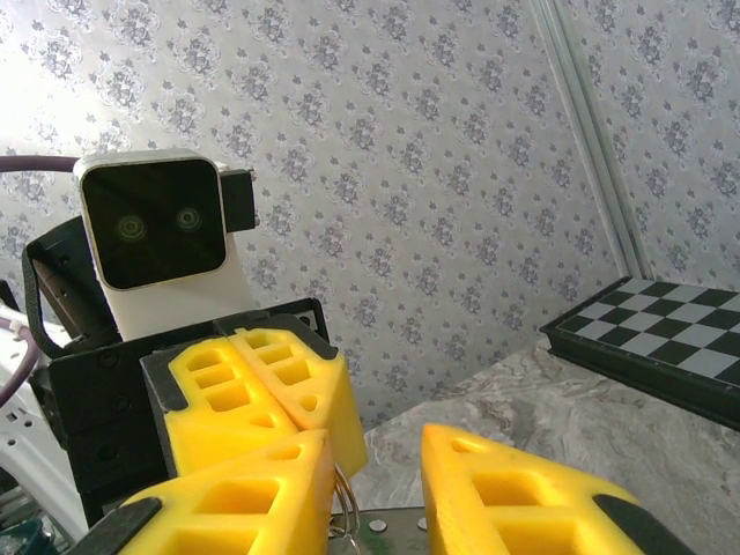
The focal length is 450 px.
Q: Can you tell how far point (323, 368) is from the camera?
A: 12.8 centimetres
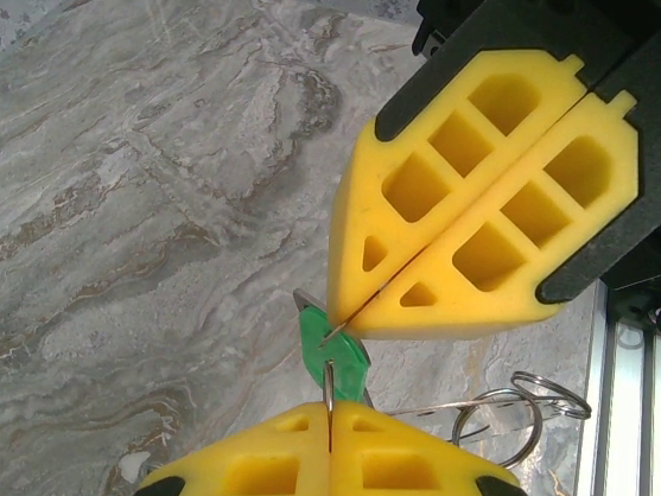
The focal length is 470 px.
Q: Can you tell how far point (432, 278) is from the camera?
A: 8.7 centimetres
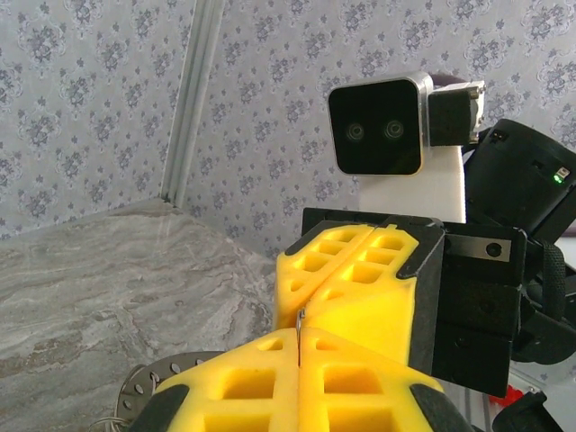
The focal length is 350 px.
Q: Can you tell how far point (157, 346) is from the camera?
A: 45.8 centimetres
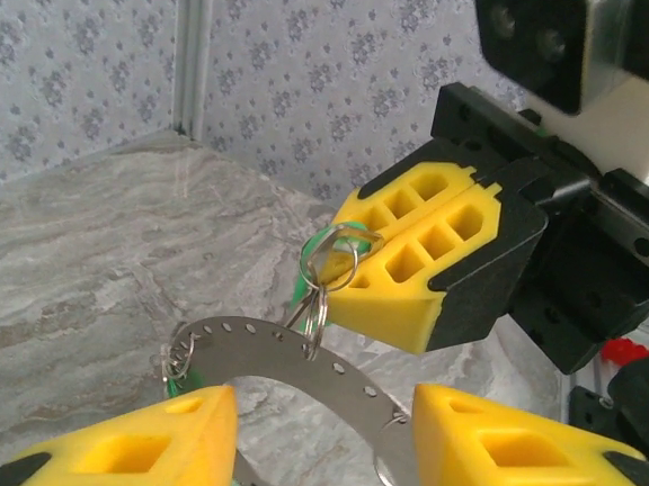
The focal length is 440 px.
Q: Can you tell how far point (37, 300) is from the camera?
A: 43.0 centimetres
